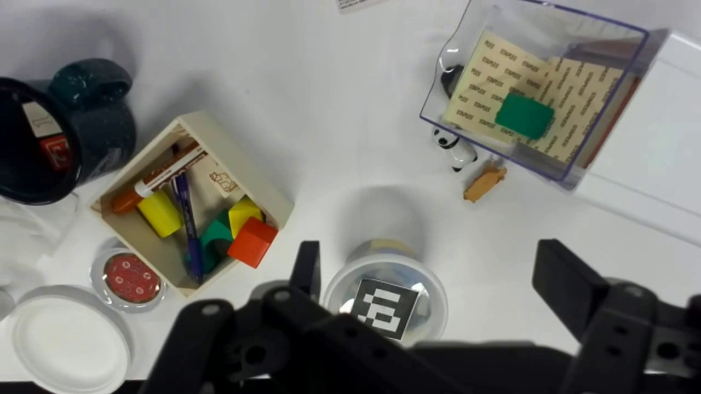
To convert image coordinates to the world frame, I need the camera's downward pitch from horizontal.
68 degrees
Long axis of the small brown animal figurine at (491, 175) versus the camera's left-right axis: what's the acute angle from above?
45 degrees
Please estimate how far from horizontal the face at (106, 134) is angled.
86 degrees
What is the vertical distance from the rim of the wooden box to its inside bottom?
6.2 cm
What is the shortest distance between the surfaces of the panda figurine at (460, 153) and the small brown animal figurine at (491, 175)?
1.5 cm
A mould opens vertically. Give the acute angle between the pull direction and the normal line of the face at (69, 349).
1 degree
